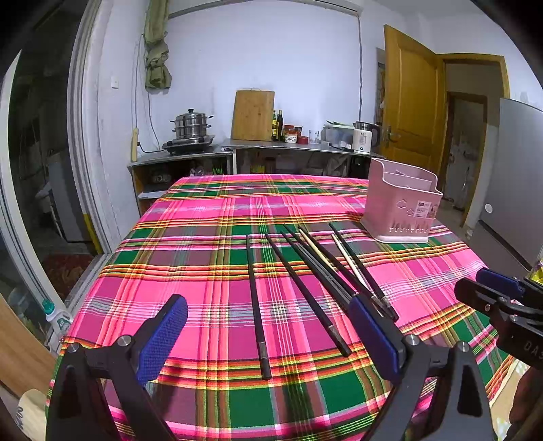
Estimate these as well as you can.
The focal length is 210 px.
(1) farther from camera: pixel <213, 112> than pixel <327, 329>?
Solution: Yep
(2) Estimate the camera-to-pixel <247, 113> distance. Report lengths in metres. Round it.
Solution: About 1.5 metres
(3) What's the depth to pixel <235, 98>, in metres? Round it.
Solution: About 1.4 metres
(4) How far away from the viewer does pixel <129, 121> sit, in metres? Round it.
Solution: About 1.0 metres
